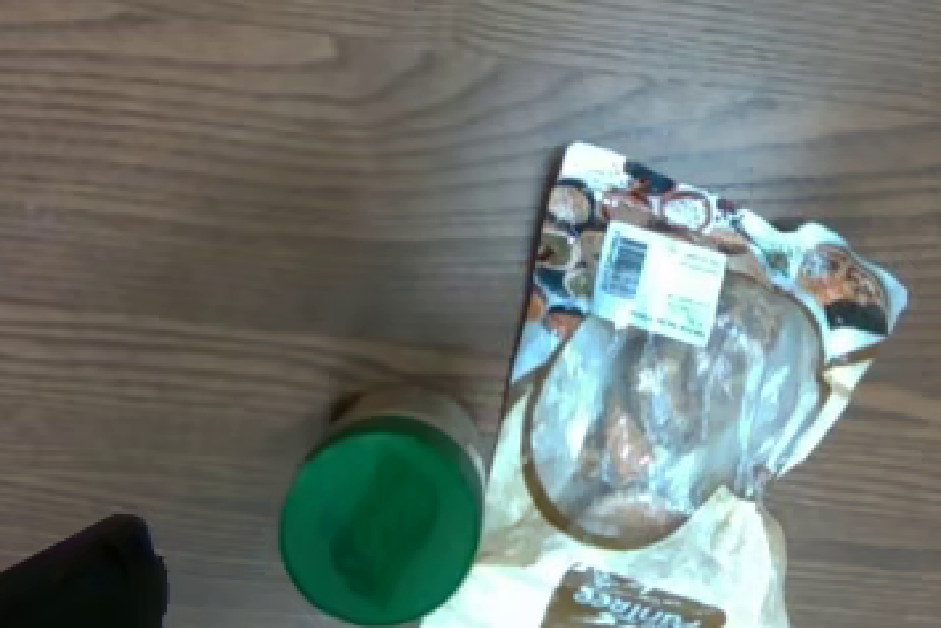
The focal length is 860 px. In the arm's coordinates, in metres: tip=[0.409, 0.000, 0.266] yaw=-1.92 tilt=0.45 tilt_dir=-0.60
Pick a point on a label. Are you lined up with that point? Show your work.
Label: pixel (664, 274)
Where the gripper would land: (509, 331)
Error right in the picture ~ 0.060 m
Error up in the picture ~ 0.025 m
Picture right, in the arm's axes = (cos(yaw), sin(yaw)) = (cos(-1.92), sin(-1.92)) = (-0.342, -0.940)
Picture up, in the arm's axes = (-sin(yaw), cos(yaw)) = (0.940, -0.342)
Move = error right * picture right + error up * picture up = 0.060 * (-0.342, -0.940) + 0.025 * (0.940, -0.342) = (0.003, -0.065) m
Target = tip + move = (0.409, 0.000) + (0.003, -0.065) = (0.412, -0.065) m
Length of the move = sqrt(0.003**2 + (-0.065)**2) = 0.065 m
Lined up (within 0.02 m)? 0.065 >= 0.02, so no
